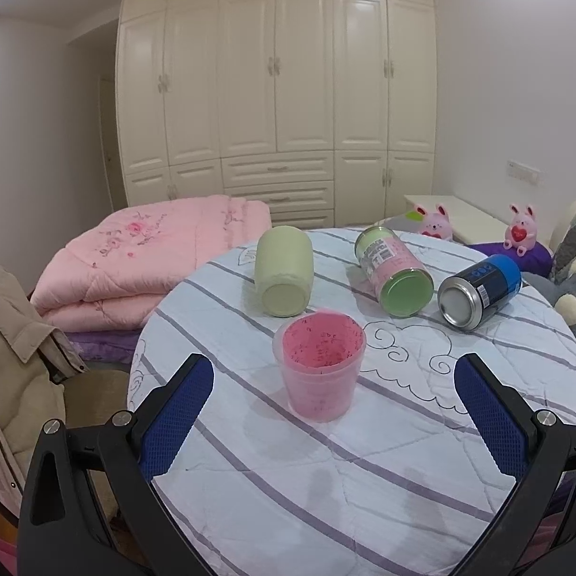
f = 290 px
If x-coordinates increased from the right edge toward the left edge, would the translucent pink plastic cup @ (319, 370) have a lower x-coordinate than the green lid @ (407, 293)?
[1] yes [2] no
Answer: [2] no
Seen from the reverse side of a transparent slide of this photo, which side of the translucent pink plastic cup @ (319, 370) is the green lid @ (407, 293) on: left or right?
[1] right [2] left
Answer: [2] left
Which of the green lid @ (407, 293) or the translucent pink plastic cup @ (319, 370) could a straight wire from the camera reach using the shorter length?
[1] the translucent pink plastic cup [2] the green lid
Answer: [1] the translucent pink plastic cup
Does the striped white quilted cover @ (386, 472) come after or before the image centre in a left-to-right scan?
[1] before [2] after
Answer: [2] after
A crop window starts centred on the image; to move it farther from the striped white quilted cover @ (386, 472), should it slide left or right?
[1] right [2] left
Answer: [2] left
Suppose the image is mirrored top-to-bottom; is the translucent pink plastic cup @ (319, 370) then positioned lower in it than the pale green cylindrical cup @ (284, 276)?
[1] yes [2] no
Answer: [2] no
